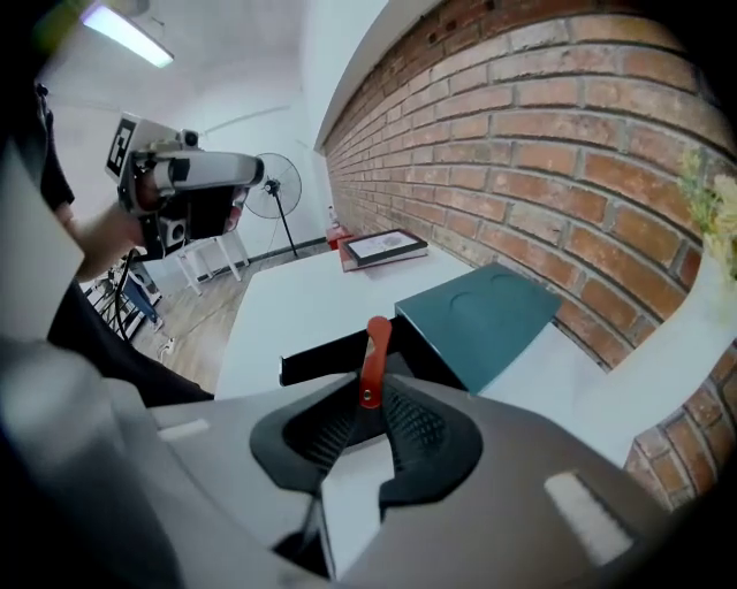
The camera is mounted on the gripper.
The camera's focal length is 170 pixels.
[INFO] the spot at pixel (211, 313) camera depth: 60.4 inches
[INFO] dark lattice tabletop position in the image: dark lattice tabletop not found
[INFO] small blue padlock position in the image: small blue padlock not visible
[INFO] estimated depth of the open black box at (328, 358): 9.1 inches
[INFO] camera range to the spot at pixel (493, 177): 11.2 inches
